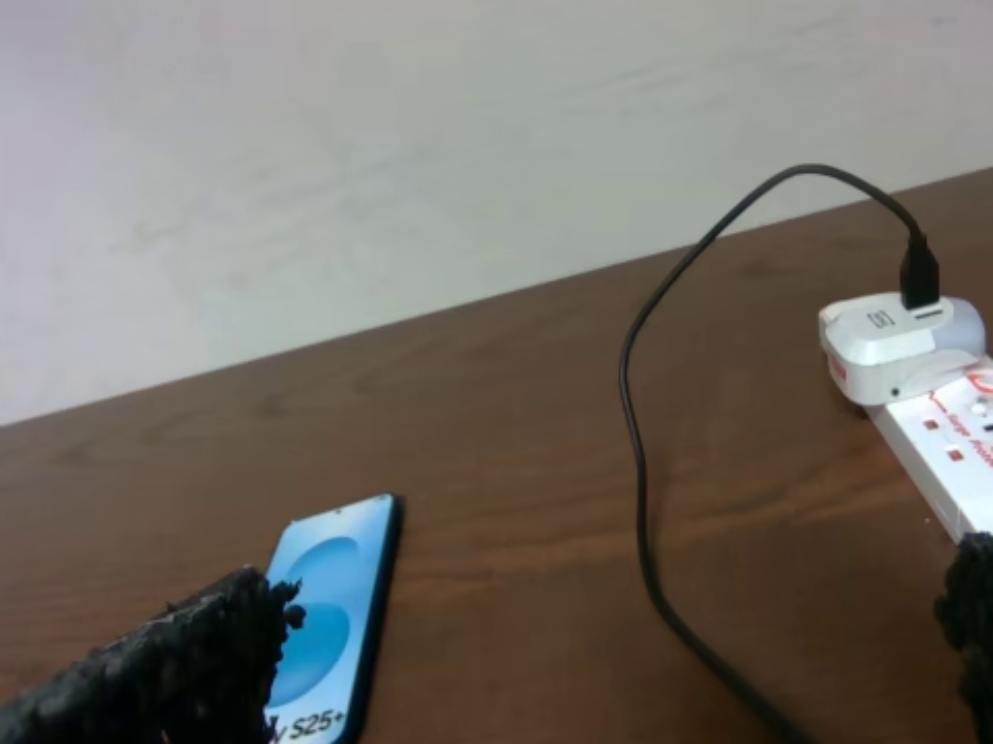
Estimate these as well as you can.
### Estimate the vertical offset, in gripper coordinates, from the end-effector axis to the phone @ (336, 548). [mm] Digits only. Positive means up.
-179

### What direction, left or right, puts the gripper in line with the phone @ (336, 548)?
left

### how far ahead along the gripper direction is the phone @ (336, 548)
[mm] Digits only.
229

